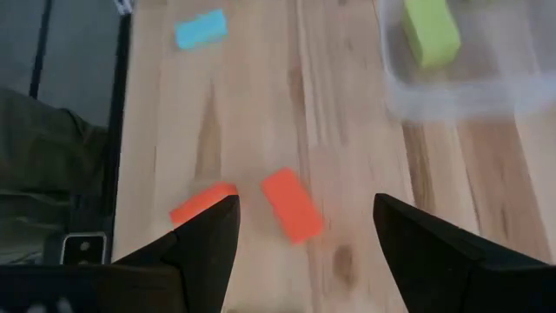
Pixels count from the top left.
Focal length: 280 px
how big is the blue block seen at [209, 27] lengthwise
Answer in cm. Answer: 6.9
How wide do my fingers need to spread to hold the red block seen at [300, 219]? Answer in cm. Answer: 3.3
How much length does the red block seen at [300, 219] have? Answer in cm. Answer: 6.2
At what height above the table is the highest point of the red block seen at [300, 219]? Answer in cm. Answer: 3.0
